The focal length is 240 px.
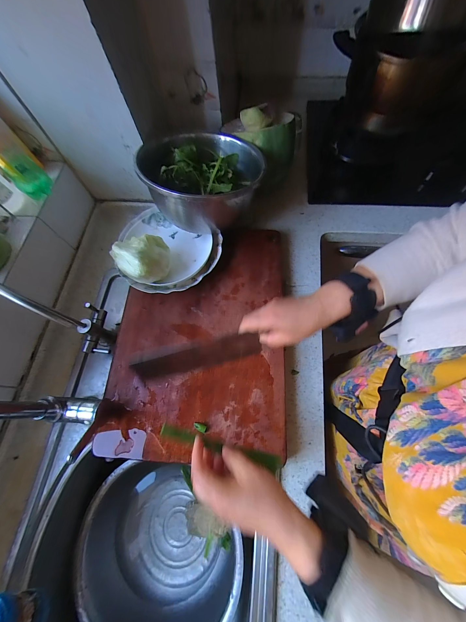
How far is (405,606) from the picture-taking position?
187 mm

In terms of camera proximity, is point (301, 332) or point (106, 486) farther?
point (106, 486)

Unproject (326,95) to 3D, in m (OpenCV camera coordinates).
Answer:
(0.327, -0.746, 0.844)

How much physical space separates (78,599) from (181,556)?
19.7cm

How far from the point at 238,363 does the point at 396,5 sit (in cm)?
73.4

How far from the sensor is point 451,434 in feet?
0.630

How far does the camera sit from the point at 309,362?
0.476 meters

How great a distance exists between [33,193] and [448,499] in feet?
2.560

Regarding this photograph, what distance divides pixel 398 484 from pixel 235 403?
263 millimetres

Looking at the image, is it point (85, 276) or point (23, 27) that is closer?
point (23, 27)

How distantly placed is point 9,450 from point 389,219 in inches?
37.82

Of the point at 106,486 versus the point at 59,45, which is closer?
the point at 59,45

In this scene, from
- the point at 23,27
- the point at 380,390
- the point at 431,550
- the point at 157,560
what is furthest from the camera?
the point at 157,560

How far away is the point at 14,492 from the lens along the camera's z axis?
427 mm

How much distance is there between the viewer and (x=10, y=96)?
0.437 m

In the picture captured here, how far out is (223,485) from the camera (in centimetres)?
24.7

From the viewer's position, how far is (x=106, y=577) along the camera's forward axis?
19.01 inches

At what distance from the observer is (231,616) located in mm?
382

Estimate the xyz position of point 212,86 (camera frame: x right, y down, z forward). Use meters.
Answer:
(-0.043, -0.487, 0.538)

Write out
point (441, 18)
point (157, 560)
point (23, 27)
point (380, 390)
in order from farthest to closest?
1. point (157, 560)
2. point (441, 18)
3. point (23, 27)
4. point (380, 390)

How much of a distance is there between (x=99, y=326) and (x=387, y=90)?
801mm

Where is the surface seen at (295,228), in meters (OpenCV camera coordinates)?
(0.162, -0.210, 0.612)

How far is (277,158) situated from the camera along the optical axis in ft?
1.883
